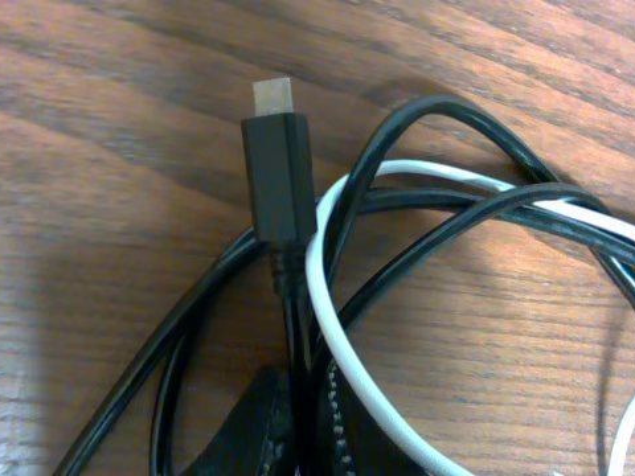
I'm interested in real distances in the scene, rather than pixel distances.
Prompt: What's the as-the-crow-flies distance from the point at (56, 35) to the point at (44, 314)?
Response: 5.9 centimeters.

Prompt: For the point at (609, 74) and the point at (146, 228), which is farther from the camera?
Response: The point at (609, 74).

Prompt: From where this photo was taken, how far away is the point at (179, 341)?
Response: 9.3 centimeters.

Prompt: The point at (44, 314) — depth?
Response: 8.7 centimeters.

